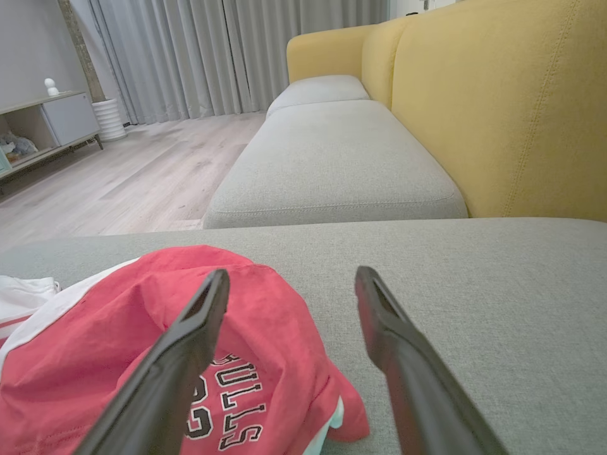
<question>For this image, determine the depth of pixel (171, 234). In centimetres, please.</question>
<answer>52.5 centimetres</answer>
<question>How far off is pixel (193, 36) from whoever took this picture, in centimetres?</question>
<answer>337.3 centimetres</answer>
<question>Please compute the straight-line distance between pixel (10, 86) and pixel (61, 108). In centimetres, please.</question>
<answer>42.6 centimetres</answer>
